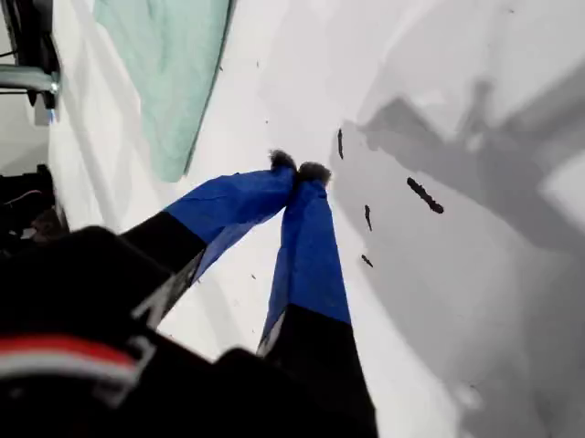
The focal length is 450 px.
What depth would a depth sensor at the camera report for point column 420, row 46, in inches?
4.6in, roughly.
What depth would a depth sensor at the camera report for point column 473, row 41, in inches?
4.1in, roughly.
What depth would a depth sensor at the camera report for point column 532, row 323, in inches?
4.3in, roughly.
What depth would a depth sensor at the camera report for point column 388, row 99, in inches?
5.1in, roughly.
